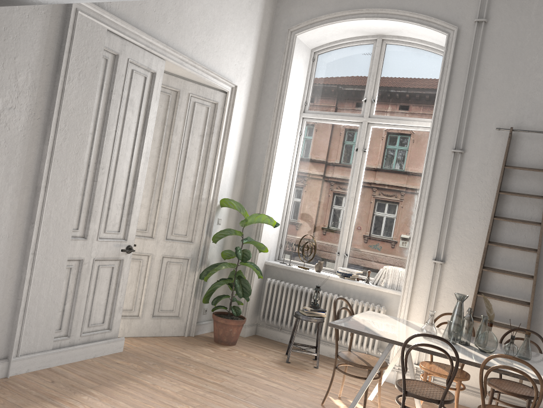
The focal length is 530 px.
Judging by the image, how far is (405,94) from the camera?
630 centimetres

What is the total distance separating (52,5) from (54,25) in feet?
0.46

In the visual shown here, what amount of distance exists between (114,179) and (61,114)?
0.82 m

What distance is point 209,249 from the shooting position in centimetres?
603

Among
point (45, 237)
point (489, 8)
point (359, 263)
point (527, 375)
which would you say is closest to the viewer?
point (527, 375)

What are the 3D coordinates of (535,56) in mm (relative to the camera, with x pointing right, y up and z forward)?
(2601, 1449, 5223)

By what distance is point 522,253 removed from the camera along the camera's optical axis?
5.11 meters

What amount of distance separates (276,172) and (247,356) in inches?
88.4

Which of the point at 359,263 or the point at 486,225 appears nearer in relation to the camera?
the point at 486,225

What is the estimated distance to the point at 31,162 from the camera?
3.89m

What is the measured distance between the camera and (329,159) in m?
6.67

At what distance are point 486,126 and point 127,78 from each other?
3538mm

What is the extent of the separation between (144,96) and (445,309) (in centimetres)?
365

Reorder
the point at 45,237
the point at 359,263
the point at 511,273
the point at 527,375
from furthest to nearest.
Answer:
the point at 359,263 → the point at 511,273 → the point at 45,237 → the point at 527,375

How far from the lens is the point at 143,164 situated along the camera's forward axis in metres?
4.99

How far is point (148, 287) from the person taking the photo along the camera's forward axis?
562 centimetres

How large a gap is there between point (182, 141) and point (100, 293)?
1.86 m

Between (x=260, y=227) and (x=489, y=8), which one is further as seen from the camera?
(x=260, y=227)

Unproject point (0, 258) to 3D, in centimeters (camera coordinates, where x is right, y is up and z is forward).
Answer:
(-195, -39, 378)

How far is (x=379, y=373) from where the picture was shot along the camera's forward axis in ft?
15.0

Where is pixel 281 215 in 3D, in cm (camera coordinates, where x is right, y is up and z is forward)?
(13, -15, 683)

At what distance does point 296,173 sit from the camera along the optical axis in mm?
6848

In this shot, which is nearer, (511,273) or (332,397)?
(332,397)
